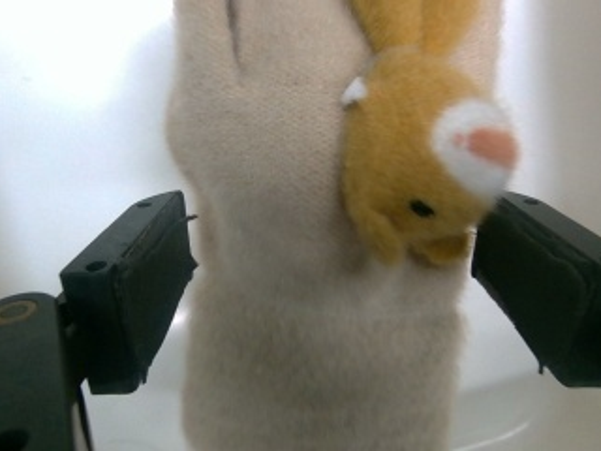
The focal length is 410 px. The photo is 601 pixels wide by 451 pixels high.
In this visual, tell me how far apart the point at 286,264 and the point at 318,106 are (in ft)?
0.113

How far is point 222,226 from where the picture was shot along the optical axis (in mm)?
94

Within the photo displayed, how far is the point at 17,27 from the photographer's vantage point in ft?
0.393

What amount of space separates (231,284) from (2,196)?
0.084 m

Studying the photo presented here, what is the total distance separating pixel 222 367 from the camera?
101mm

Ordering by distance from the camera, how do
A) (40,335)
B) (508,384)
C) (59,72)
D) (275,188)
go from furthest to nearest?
(508,384) → (59,72) → (275,188) → (40,335)

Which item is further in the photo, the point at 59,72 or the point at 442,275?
the point at 59,72

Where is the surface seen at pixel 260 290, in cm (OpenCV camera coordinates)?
(-0.9, 1.5, 9.4)

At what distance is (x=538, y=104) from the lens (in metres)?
0.146

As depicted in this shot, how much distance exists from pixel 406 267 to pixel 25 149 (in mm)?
118

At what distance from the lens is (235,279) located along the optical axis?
96mm

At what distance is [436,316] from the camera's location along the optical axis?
0.097 metres

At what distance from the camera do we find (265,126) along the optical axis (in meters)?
0.084

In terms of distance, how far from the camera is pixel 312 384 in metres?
0.096

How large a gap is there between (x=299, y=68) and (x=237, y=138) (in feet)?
0.062

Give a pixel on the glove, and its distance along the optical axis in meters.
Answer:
(312, 282), 0.091 meters

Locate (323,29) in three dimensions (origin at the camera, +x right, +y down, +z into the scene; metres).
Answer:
(0.005, -0.040, 0.083)

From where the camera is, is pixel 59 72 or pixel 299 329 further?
pixel 59 72
